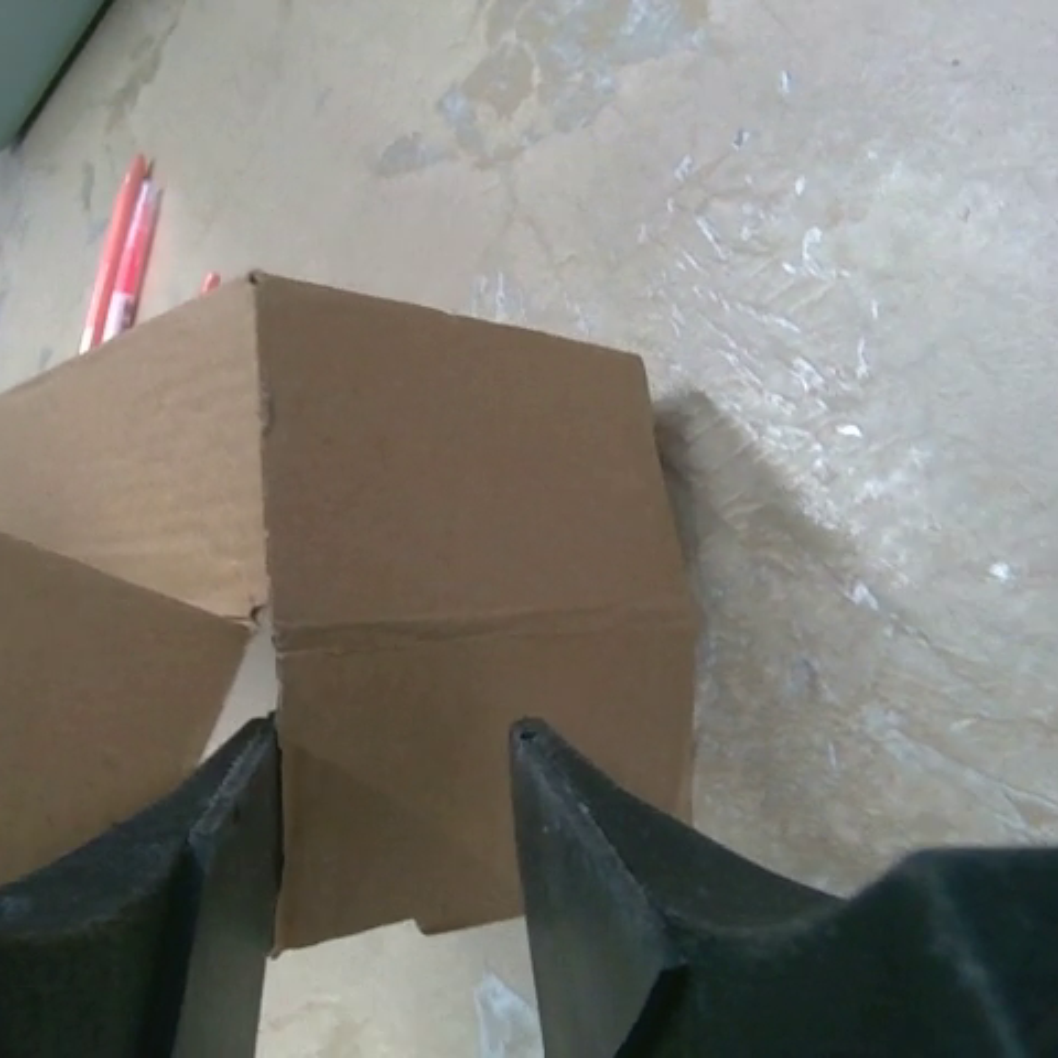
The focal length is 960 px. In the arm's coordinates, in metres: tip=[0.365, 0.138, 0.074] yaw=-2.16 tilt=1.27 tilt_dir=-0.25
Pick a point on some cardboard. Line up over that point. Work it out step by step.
Cardboard: pixel (351, 461)
Going straight down, the gripper lands at: (396, 774)
Error right in the image ~ 0.009 m (measured in the arm's xy plane; from this camera angle, the point appears left of the landing spot)
Error up in the image ~ 0.044 m
Image right, in the arm's axes = (cos(yaw), sin(yaw)) = (cos(-2.16), sin(-2.16)) = (-0.556, -0.831)
Image up, in the arm's axes = (-sin(yaw), cos(yaw)) = (0.831, -0.556)
Move = error right * image right + error up * image up = 0.009 * (-0.556, -0.831) + 0.044 * (0.831, -0.556) = (0.032, -0.032) m
Target = tip + move = (0.365, 0.138) + (0.032, -0.032) = (0.397, 0.106) m
Distance to move = sqrt(0.032**2 + (-0.032)**2) = 0.045 m
Lined up to begin with (within 0.02 m)? 0.045 >= 0.02, so no
